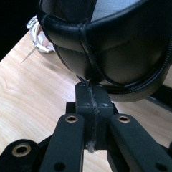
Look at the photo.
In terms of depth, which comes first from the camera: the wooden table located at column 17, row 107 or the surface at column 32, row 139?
The surface at column 32, row 139.
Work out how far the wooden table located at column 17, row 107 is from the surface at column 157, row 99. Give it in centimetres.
About 25.4 cm.
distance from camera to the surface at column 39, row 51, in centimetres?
About 37.0 cm.
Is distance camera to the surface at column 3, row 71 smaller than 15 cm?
Nope.
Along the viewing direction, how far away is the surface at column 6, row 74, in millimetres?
About 366 mm.
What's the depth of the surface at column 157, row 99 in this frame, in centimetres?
About 22.7 cm.
